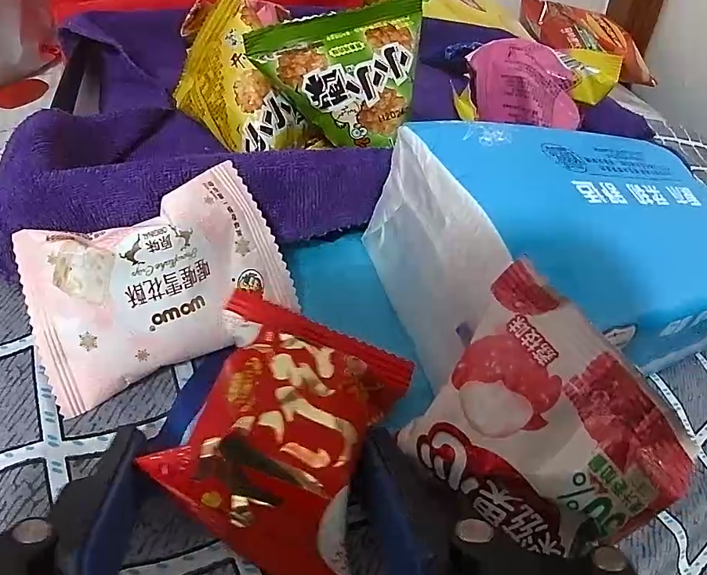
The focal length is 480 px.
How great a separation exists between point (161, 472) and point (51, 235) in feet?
0.222

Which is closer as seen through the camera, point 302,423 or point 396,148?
point 302,423

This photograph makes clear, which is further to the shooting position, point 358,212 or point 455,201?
point 358,212

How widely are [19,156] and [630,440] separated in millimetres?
186

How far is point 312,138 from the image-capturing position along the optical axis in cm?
19.0

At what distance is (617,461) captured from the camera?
0.078 meters

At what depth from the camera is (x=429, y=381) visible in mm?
146

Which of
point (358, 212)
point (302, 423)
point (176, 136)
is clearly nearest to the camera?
point (302, 423)

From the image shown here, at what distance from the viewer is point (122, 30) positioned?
254 millimetres

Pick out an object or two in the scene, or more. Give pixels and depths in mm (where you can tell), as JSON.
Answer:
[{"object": "red snack packet", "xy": [284, 445], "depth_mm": 98}, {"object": "strawberry pouch", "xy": [559, 422], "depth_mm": 86}, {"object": "purple towel", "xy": [104, 163]}, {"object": "green triangular packet", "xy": [339, 77], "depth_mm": 167}, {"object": "pink-white packet", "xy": [143, 289], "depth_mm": 115}, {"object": "blue tissue pack", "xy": [574, 218], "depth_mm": 120}]

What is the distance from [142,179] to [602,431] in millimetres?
135

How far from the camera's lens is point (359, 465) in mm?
107

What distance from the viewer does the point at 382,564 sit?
0.347 ft

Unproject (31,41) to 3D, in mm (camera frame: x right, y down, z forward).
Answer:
(-214, -181, 251)

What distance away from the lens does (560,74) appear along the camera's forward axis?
0.723 feet

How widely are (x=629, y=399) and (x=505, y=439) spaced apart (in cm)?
2.7

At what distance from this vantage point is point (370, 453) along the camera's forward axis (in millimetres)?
103

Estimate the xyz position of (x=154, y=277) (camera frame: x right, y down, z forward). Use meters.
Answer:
(-0.050, -0.003, 0.116)
